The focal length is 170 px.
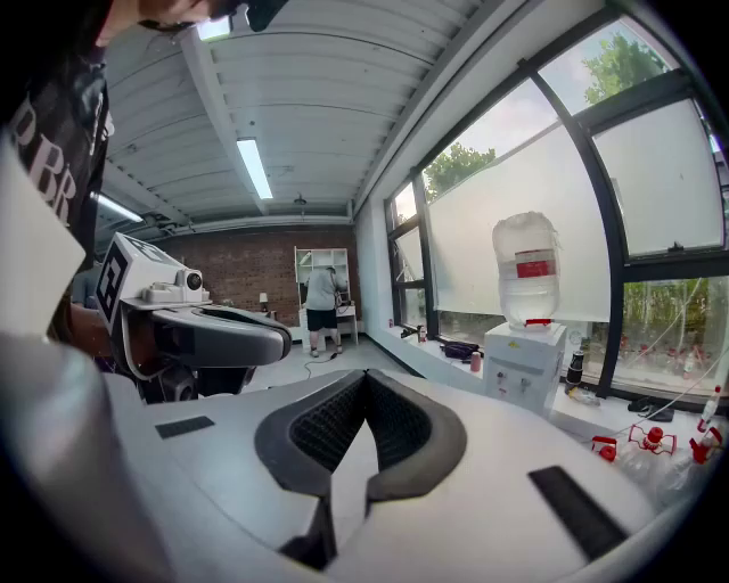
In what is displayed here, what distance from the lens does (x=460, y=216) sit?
1.490 meters

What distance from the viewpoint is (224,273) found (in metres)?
2.781

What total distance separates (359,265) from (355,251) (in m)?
0.334

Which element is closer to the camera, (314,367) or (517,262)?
(517,262)

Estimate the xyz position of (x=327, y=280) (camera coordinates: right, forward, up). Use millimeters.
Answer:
(-615, 2733, 76)

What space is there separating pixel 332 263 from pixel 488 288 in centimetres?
269.4

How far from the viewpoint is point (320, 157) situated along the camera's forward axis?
200.6 centimetres

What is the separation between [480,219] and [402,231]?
4.182 feet

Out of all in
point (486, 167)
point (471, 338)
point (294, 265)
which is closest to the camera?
point (486, 167)

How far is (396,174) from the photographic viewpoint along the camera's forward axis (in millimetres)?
2168

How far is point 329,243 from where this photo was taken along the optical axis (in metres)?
3.416

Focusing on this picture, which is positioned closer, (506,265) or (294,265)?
(506,265)

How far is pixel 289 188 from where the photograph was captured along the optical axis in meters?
2.591

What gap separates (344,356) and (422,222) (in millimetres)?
2204

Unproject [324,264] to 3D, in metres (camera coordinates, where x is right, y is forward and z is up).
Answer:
(-0.807, 3.274, 0.402)

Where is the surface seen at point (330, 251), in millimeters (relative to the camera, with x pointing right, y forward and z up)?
(-683, 3311, 676)

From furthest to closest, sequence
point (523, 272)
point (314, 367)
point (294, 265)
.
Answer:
point (294, 265), point (314, 367), point (523, 272)

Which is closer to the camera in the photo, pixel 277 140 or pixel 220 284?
pixel 277 140

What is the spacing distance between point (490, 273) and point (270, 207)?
379.1 centimetres

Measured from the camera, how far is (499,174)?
1.026 metres

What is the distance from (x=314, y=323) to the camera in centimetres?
266.1

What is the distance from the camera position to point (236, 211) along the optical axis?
2.840 metres

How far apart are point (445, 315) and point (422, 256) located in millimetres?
767
